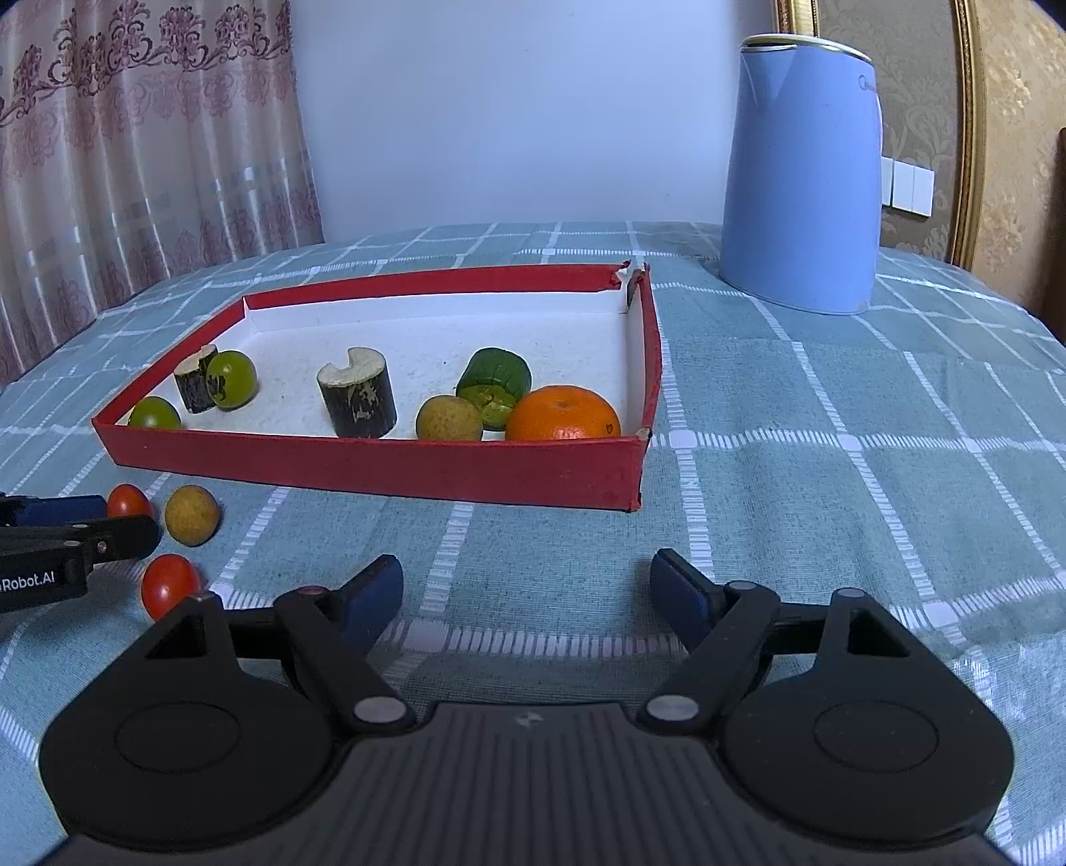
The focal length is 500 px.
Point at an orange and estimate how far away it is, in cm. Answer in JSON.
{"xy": [553, 410], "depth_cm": 18.7}
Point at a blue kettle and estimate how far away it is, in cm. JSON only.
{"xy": [801, 220], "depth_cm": 31.5}
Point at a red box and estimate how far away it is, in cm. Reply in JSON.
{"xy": [583, 323], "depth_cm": 32.0}
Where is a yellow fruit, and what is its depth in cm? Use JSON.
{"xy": [190, 515], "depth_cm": 17.5}
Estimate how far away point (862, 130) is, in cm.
26.1
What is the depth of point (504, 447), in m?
0.173
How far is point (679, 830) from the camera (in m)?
0.036
